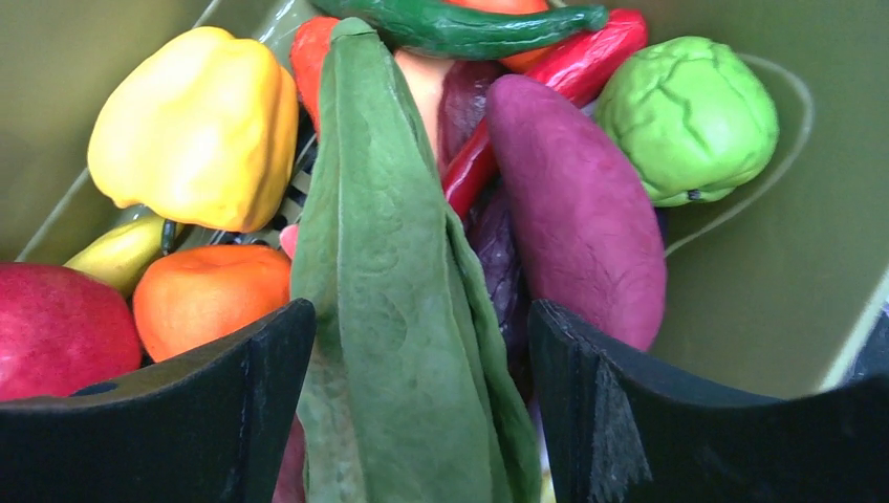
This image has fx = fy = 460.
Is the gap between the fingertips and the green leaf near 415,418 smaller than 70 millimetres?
yes

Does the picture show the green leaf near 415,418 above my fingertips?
no

